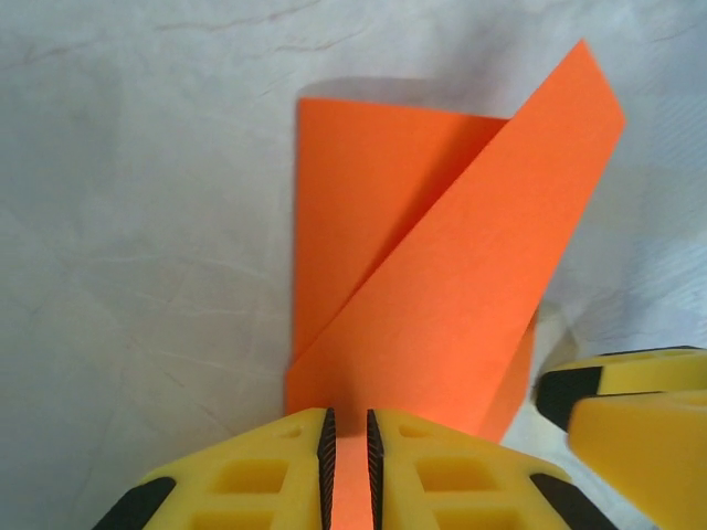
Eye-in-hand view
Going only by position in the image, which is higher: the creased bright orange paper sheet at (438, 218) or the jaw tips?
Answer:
the creased bright orange paper sheet at (438, 218)
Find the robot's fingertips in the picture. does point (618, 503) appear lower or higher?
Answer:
lower
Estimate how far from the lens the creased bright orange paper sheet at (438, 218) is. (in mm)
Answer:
94 mm
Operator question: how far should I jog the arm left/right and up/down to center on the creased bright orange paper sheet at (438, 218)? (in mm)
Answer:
right 19 mm, up 41 mm
